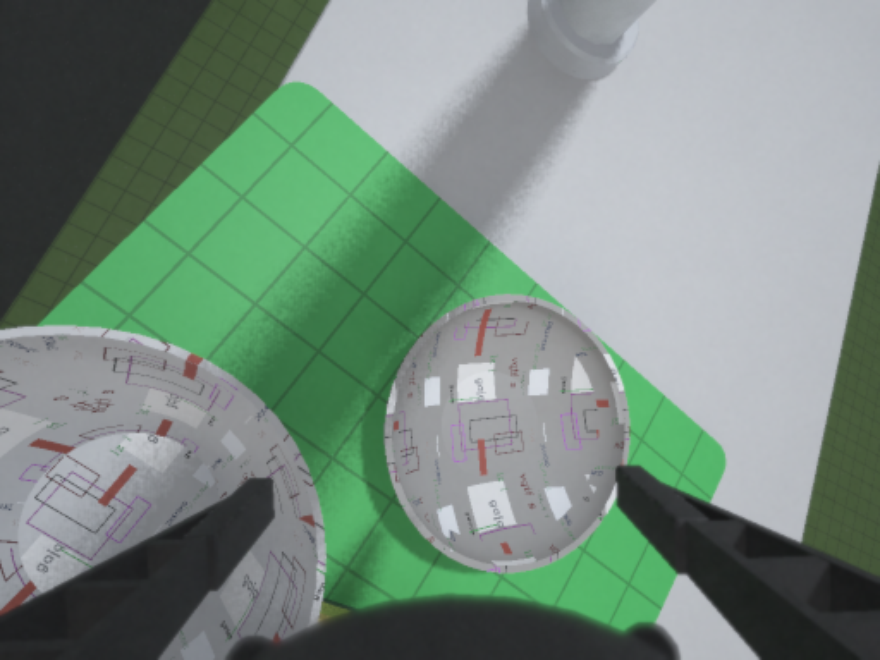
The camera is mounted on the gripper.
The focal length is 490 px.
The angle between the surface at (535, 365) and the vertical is 60°.
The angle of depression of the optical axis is 70°.
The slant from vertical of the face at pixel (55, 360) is 21°.
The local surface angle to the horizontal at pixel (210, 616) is 62°.
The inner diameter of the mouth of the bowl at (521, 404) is 6 inches.
